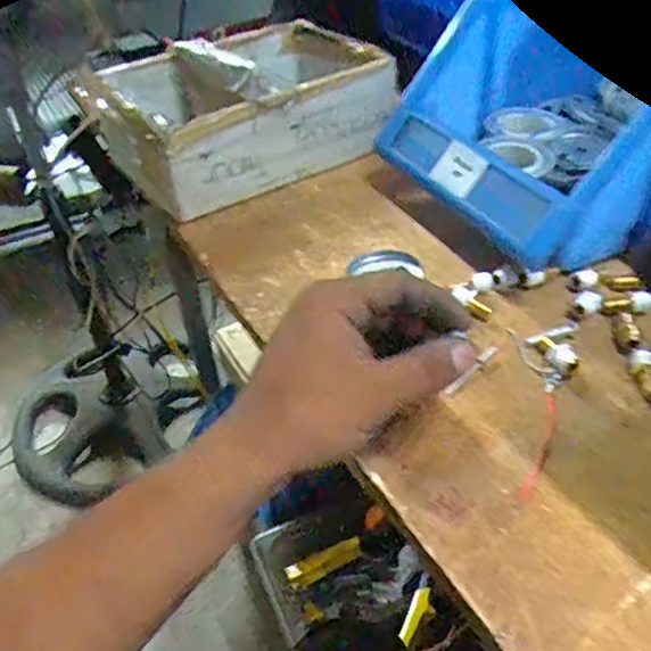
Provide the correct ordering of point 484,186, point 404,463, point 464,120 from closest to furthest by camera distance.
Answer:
point 404,463 < point 484,186 < point 464,120

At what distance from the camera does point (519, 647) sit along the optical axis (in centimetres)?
24.7

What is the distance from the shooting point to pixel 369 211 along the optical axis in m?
0.502

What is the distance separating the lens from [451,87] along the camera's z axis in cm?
48.8

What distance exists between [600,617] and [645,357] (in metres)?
0.148

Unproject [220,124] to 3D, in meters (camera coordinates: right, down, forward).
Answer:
(-0.073, -0.138, 0.439)

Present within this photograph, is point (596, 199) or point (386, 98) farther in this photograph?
point (386, 98)

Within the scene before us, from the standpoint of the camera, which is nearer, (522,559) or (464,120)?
(522,559)

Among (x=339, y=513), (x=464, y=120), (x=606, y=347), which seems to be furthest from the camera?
(x=339, y=513)

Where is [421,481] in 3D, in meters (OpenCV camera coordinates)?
(0.046, 0.075, 0.305)

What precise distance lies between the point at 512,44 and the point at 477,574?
404 millimetres

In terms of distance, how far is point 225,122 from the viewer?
17.38 inches

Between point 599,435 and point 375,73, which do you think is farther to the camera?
point 375,73

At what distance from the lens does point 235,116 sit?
17.48 inches

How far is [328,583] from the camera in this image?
2.856 feet

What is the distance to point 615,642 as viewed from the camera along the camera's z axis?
24.7cm

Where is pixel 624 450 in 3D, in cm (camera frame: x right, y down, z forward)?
(14.6, 6.1, 31.2)

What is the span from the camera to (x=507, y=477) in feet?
1.001

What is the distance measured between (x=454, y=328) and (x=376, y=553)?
0.645 meters

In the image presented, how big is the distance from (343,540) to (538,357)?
59.2 cm

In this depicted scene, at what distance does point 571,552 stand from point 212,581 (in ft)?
3.125

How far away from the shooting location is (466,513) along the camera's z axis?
291mm

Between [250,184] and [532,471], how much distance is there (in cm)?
30.8
